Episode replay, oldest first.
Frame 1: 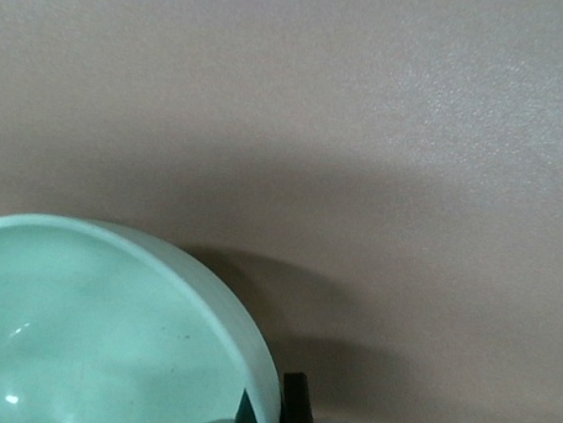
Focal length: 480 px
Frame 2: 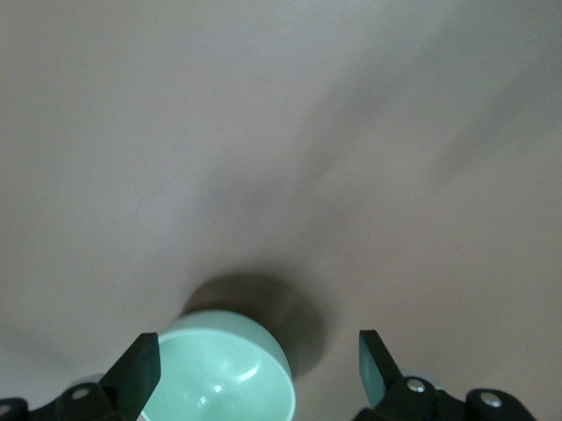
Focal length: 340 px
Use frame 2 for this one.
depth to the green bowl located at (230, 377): 0.305 m.
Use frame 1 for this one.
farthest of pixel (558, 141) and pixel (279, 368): Pixel (279, 368).
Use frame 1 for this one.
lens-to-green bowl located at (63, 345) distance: 0.172 m.
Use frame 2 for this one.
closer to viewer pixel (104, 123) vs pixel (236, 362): Pixel (104, 123).
